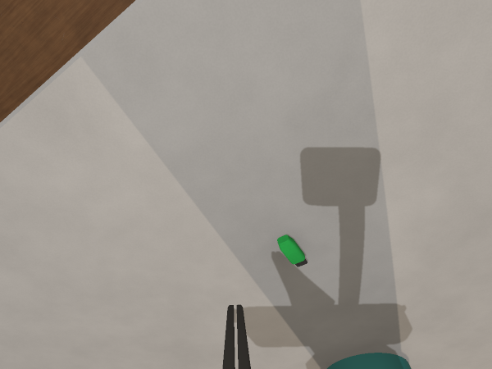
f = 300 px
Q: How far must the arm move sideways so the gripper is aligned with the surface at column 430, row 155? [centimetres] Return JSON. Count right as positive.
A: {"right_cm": 10.9}
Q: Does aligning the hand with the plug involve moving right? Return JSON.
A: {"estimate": true}
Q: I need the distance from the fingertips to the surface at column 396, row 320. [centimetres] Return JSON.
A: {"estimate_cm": 21.7}
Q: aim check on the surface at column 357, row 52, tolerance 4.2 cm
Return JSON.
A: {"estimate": false}
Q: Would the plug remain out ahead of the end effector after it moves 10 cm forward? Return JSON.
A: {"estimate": false}
